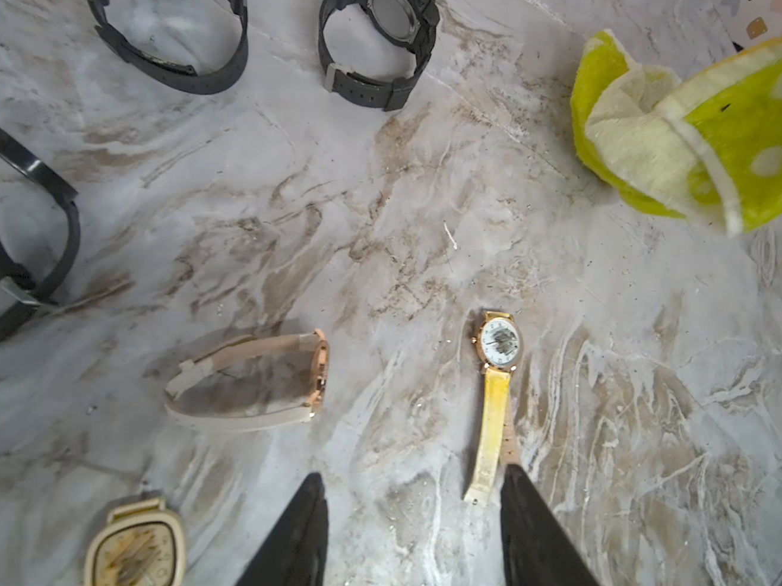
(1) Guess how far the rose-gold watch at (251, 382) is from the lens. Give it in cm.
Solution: around 20 centimetres
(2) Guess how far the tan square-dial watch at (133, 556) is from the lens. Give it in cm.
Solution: around 16 centimetres
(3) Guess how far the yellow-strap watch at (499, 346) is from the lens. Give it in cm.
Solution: around 25 centimetres
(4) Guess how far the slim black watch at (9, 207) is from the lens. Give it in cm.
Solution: around 18 centimetres
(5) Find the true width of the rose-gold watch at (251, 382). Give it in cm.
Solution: around 4 centimetres
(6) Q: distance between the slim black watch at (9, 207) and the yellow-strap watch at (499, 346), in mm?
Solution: around 253 millimetres
